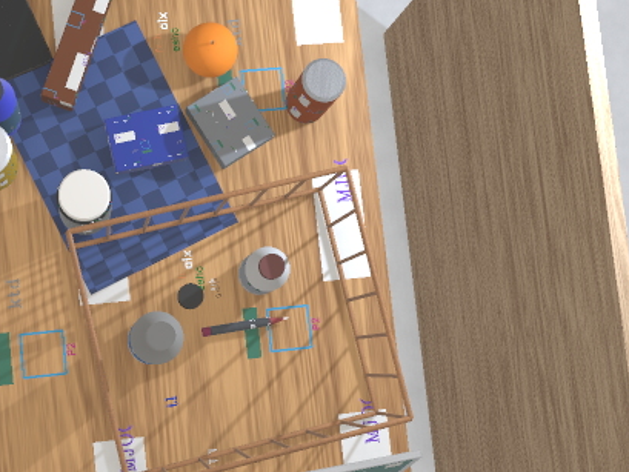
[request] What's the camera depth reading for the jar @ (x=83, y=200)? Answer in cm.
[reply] 134cm
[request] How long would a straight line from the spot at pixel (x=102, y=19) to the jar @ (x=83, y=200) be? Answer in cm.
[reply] 26cm
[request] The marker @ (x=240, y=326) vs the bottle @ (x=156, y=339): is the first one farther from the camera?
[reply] yes
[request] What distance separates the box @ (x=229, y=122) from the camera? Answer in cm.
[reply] 149cm
